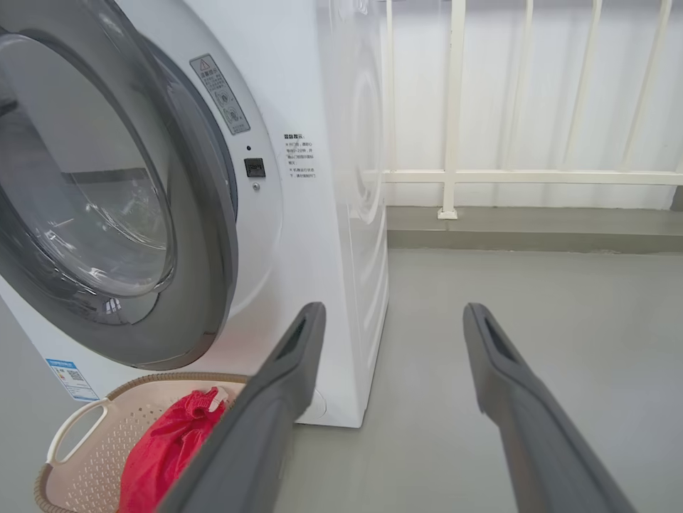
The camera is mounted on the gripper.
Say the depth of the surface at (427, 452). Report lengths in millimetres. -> 574 mm
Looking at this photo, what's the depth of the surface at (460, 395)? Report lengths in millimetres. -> 677 mm
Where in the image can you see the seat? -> I can't spot any seat.
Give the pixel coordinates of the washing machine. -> (326, 235)
